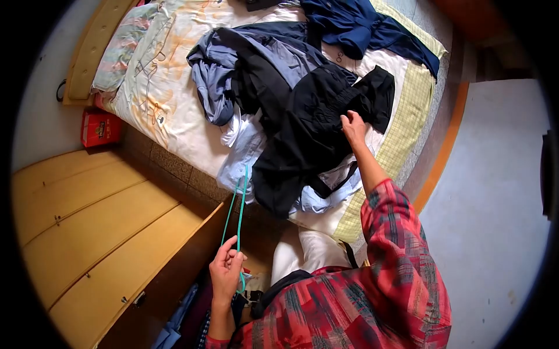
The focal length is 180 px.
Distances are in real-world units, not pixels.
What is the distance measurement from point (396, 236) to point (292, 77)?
20.88 inches

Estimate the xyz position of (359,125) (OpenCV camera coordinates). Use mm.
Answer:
(212, -144, 454)

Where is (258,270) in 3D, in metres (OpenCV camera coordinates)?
(-0.204, 0.752, 1.290)

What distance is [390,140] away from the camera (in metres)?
0.611

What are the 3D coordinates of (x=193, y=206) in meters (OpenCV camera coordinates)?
(-0.694, 0.231, 1.237)

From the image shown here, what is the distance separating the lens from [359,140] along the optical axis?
44.0cm

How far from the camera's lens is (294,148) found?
0.540 meters

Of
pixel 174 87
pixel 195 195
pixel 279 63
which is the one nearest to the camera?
pixel 279 63

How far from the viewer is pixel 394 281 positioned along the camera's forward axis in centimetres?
16.0

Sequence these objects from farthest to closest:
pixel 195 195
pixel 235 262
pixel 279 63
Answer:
pixel 195 195, pixel 279 63, pixel 235 262

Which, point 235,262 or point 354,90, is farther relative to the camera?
point 354,90

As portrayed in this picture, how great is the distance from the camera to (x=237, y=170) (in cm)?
67.9

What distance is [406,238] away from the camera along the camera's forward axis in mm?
218

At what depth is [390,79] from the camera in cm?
54.0

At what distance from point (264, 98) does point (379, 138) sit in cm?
45.2

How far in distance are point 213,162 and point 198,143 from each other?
0.347 feet

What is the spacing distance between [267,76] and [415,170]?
1.258 meters

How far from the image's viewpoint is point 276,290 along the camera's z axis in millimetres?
456

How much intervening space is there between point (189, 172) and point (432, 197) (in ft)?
6.005

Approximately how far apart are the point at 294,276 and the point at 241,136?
50.4 cm

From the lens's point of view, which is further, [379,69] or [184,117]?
[184,117]

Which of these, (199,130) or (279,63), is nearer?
(279,63)

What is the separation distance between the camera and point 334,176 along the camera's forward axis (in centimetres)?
59.2
